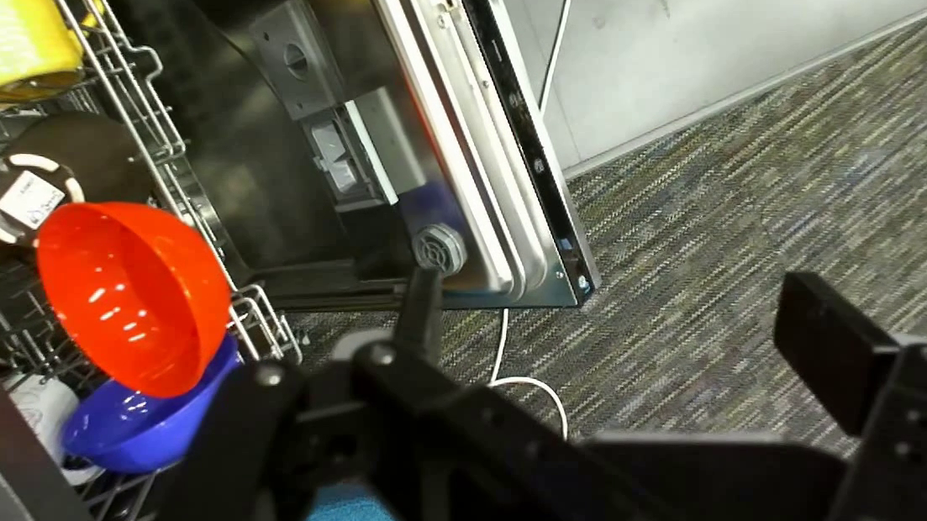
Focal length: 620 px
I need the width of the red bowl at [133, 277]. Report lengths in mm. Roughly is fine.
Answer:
136 mm
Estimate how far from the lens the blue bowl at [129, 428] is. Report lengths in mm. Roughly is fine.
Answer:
466 mm
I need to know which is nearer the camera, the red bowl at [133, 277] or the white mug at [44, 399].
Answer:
the red bowl
